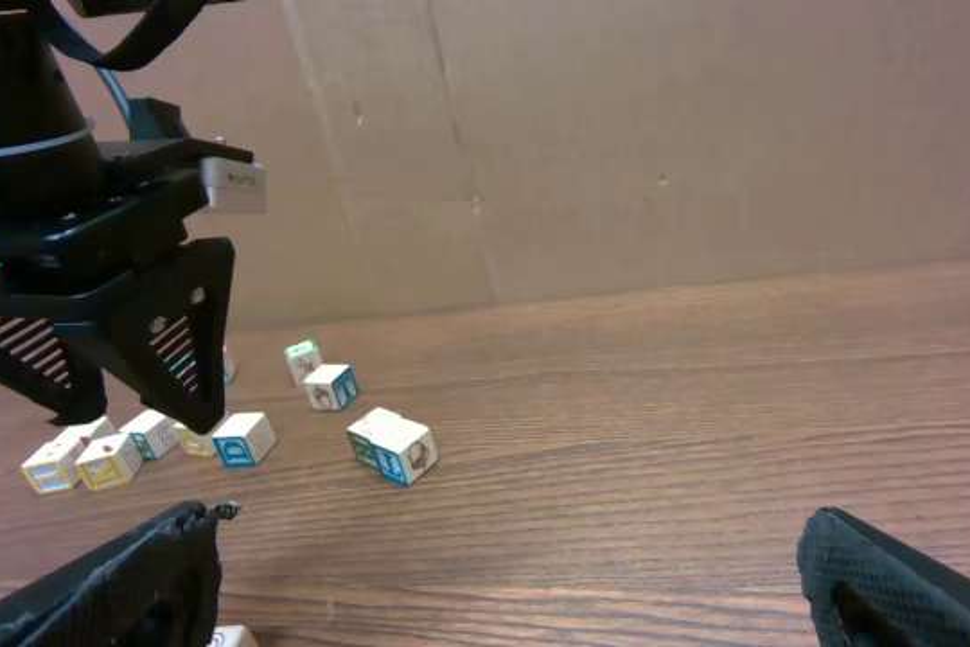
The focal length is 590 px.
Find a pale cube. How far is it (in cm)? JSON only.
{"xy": [151, 430], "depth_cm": 48.5}
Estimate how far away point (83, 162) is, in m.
0.192
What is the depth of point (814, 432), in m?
0.375
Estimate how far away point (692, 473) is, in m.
0.362
